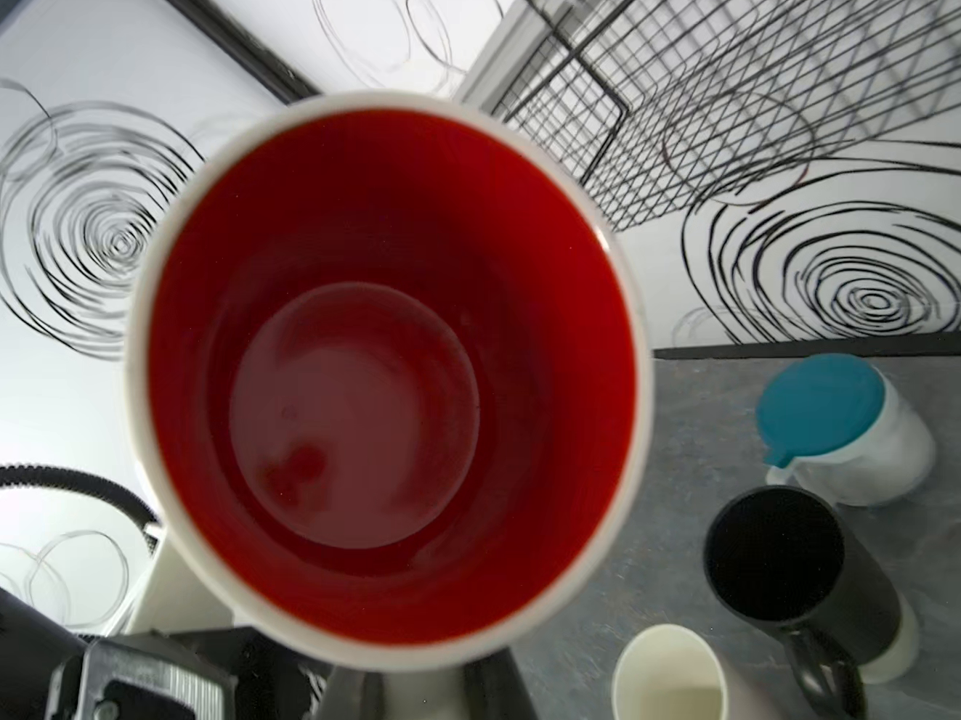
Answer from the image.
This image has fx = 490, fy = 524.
1. Is the width of the black mug at (793, 573) larger than 5 centimetres? True or false?
True.
2. Does the black mug at (793, 573) have to move left or right to be centred horizontally in the picture?
left
